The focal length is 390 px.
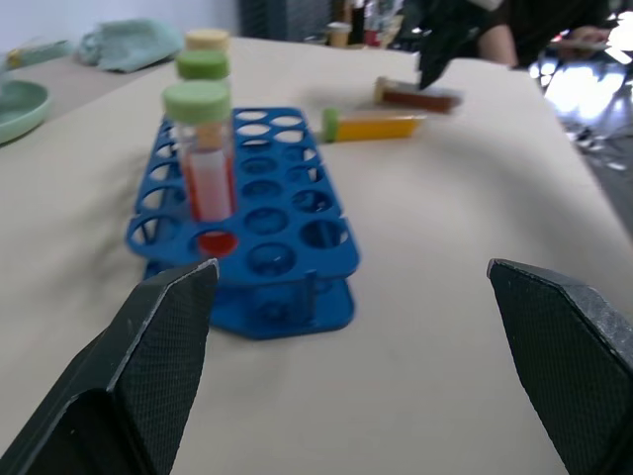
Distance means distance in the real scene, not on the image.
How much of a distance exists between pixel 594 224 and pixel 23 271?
0.44m

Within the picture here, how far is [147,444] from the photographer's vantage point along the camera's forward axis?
2.51 inches

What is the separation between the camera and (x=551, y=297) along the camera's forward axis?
0.243 feet

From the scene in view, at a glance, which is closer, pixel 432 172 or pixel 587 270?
pixel 587 270

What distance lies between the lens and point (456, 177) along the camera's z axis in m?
0.38

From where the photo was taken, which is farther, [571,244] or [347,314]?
[571,244]

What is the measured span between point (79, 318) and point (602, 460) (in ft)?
0.81

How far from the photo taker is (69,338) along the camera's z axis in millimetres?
215

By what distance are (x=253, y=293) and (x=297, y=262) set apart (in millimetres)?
50

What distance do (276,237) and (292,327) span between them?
52mm

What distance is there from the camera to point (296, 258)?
21.1 centimetres

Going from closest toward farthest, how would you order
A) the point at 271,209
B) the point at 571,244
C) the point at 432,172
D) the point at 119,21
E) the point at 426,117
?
the point at 271,209 < the point at 571,244 < the point at 432,172 < the point at 426,117 < the point at 119,21

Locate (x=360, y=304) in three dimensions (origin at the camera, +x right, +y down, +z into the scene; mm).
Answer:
(28, 42, 244)

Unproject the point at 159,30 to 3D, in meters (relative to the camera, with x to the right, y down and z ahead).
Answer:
(-0.256, -0.343, 0.636)

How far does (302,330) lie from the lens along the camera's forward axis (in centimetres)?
22.3

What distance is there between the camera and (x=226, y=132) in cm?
21.3

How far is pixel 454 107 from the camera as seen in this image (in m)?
0.53

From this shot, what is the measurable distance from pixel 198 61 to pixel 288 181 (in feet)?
0.31

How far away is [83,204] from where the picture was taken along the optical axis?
0.32 metres

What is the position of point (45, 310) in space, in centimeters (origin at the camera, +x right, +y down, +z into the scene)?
(-16.1, 4.3, 23.0)

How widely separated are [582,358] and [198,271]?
0.249 ft

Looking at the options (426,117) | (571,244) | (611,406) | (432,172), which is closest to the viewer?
(611,406)

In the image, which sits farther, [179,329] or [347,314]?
[347,314]
